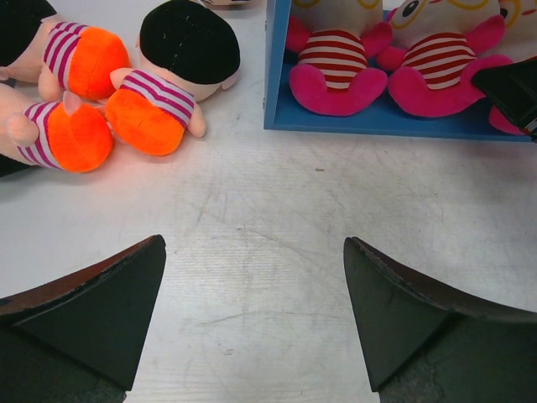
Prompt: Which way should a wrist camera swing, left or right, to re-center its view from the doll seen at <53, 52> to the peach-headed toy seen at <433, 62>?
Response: right

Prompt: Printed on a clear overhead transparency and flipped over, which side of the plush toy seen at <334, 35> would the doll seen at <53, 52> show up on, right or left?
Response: right

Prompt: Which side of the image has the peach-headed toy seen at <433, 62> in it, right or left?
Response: right

